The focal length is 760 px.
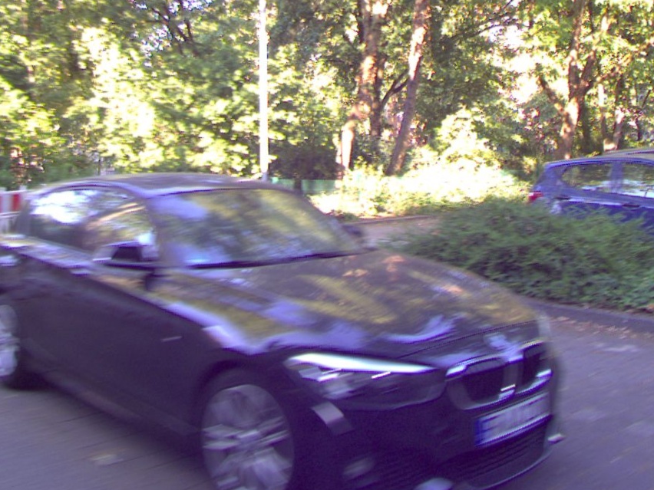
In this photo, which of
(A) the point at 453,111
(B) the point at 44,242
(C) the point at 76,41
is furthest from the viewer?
(A) the point at 453,111

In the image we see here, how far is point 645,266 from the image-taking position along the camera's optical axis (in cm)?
800

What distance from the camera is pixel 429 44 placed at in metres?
24.7

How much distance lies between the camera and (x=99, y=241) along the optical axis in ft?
14.5

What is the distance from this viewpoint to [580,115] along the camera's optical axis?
29.0 meters

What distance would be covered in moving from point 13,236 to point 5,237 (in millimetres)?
102

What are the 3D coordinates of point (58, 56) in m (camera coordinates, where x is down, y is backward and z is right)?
(-4.63, -18.62, -6.87)

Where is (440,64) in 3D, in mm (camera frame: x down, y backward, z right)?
(-5252, -22873, 3412)

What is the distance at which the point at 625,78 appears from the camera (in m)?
27.7

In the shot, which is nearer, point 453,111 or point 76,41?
point 76,41

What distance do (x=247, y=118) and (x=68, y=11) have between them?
5410 millimetres

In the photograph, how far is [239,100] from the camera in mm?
15032

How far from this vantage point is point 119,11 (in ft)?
53.1

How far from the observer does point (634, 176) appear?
986cm

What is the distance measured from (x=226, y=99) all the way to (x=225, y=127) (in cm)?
58

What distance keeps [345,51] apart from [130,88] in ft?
35.6

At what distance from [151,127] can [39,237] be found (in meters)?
11.7

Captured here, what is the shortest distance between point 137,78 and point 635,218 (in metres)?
10.1

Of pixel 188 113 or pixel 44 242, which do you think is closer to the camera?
pixel 44 242

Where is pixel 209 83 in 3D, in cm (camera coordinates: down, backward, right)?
(-328, -1567, -248)

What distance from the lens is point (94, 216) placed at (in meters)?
4.53

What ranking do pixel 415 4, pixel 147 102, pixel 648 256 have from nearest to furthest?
pixel 648 256, pixel 147 102, pixel 415 4

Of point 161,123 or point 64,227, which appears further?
point 161,123
